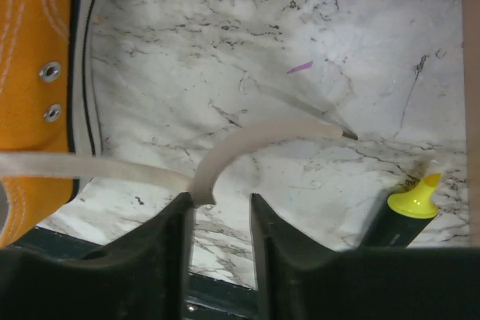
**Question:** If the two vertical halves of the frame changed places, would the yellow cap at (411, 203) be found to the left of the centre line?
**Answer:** Yes

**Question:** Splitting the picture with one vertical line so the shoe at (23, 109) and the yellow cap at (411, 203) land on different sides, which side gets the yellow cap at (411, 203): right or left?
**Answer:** Right

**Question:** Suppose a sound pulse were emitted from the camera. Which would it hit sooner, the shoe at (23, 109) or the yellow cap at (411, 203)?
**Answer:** The shoe

